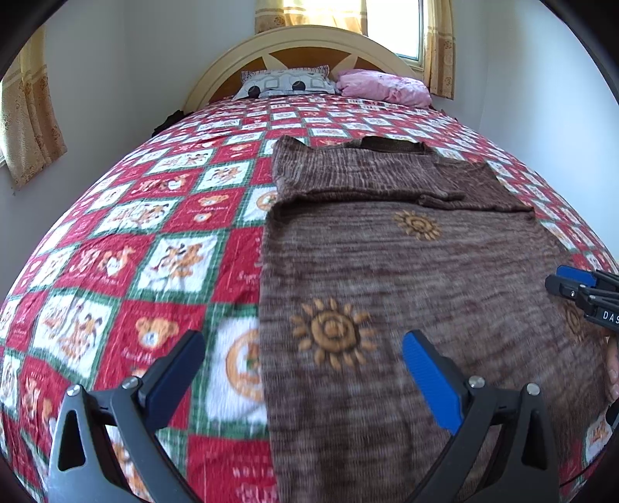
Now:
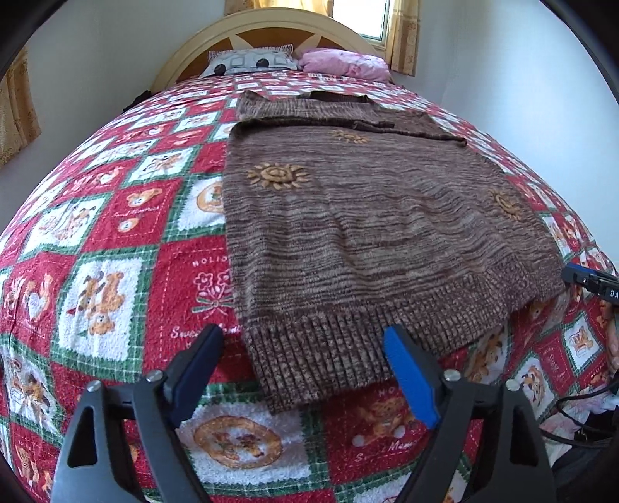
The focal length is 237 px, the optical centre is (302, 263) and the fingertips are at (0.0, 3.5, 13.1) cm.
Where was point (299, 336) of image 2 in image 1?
out of view
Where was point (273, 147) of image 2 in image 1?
[325, 256]
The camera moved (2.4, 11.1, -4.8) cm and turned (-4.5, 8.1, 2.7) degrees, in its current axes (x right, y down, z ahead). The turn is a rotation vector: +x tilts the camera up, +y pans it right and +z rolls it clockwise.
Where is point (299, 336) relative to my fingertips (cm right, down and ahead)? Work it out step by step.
In image 1: out of view, so can't triangulate
Depth ≈ 11.1 cm
Right of the camera = (x - centre x) × depth / focal length = (299 - 302) × 11.1 / 237 = -0.1 cm
Down from the camera = (y - centre y) × depth / focal length = (336 - 263) × 11.1 / 237 = 3.4 cm
Offset = (right, down, depth) - fingertips = (-0.1, 3.4, 11.1) - (0.0, 3.5, 13.1) = (-0.1, -0.1, -2.0) cm
Between the fingers? yes
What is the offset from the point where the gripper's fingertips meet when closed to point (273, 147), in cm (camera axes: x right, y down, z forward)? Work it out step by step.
In image 1: (325, 256)
Lens distortion: too large to triangulate
Depth ≈ 25.0 cm
Right of the camera ≈ -3.3 cm
Down from the camera ≈ -13.5 cm
Offset = (right, down, depth) - fingertips = (-3.3, -13.5, 25.0) - (0.0, 3.5, 13.1) = (-3.3, -17.0, 11.9) cm
Between the fingers? no
